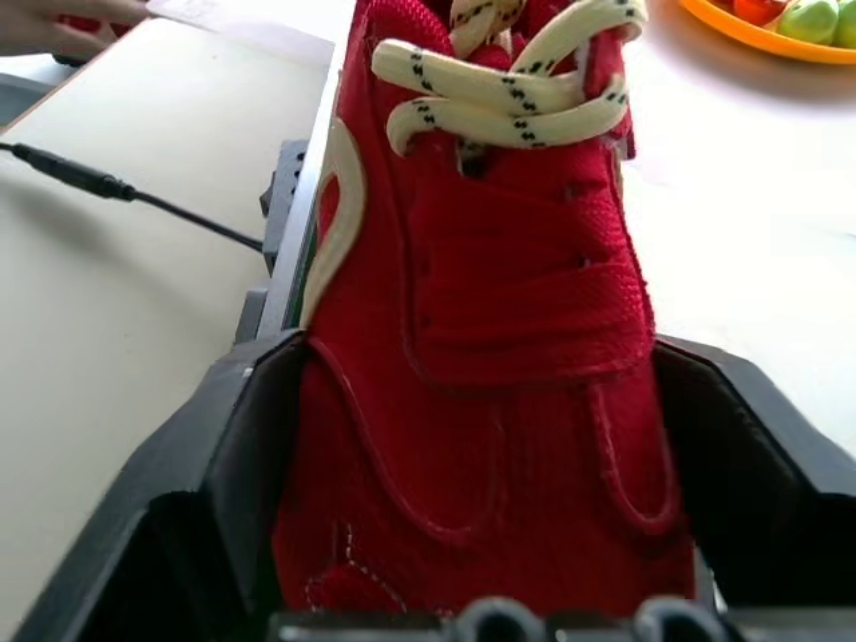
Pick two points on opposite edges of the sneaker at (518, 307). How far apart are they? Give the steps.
True span ≈ 6.0 cm
Endpoints: (304, 307), (649, 307)
Span in the image = 649 - 304 = 345 px
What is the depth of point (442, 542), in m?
0.073
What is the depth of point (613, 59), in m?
0.074
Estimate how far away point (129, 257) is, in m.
0.199
